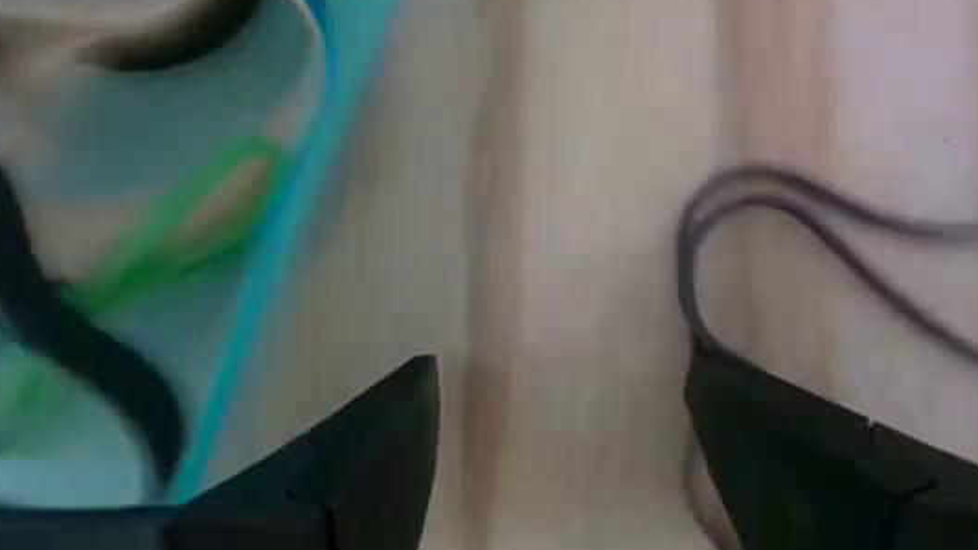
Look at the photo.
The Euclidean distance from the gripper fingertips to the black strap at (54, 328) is 101 mm.
